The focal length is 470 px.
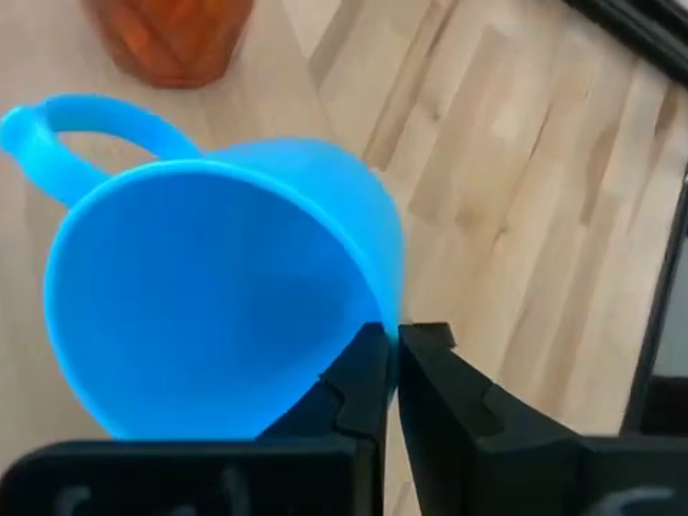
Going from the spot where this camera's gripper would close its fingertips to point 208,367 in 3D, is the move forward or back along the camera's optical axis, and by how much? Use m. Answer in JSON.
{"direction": "forward", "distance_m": 0.031}

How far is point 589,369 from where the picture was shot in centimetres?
43.1

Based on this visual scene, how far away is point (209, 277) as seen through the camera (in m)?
0.15

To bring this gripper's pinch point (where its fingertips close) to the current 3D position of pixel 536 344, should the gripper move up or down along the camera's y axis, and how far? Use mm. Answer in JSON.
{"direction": "down", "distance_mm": 59}

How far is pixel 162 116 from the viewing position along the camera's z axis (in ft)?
0.70

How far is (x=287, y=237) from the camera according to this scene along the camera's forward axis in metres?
0.16

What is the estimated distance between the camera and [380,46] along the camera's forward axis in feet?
1.38

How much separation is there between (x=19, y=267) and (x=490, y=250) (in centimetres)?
35.3

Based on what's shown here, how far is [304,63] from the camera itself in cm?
23.8

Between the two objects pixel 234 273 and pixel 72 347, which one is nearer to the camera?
pixel 72 347

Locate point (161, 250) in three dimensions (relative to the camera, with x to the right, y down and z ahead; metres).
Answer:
(-0.053, -0.002, 0.134)

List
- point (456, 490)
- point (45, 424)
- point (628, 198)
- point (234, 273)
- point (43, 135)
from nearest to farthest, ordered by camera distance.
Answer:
point (456, 490) → point (43, 135) → point (234, 273) → point (45, 424) → point (628, 198)

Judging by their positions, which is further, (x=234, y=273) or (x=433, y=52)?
(x=433, y=52)

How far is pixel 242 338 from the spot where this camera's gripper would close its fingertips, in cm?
6.1

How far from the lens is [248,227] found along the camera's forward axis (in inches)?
6.08

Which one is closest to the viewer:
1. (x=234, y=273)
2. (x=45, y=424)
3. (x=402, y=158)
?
(x=234, y=273)

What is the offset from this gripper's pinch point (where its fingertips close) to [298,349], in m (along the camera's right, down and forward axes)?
(-0.026, 0.010, 0.044)

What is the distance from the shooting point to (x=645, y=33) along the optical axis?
50.4cm

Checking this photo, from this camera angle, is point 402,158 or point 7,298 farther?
point 402,158

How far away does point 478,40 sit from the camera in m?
0.45

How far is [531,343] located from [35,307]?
1.243 feet

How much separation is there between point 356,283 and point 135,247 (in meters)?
0.07

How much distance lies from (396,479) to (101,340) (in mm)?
311

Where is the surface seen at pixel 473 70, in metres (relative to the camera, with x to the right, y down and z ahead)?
(0.125, -0.180, 0.446)

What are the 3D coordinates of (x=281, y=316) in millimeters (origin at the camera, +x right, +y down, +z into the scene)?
(-21, 20, 159)

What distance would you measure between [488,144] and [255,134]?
282 millimetres

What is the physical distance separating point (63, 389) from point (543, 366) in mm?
378
